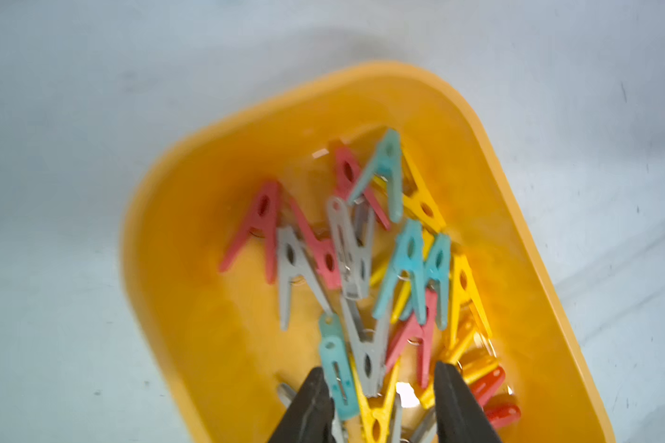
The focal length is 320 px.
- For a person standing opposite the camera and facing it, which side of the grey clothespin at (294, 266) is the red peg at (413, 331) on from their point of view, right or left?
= left
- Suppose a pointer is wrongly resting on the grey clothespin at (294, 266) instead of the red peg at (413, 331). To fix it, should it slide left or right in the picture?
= right
